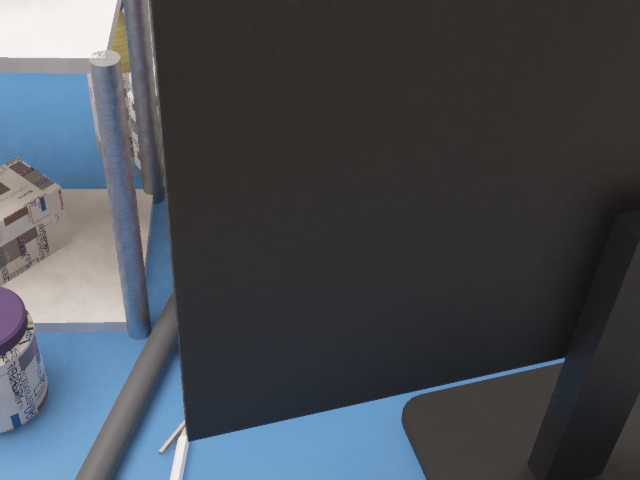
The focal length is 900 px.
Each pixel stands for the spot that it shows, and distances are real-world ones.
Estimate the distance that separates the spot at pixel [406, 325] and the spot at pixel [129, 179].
approximately 265 mm
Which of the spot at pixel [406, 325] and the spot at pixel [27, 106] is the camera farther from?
the spot at pixel [27, 106]
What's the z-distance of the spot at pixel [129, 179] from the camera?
approximately 703 mm
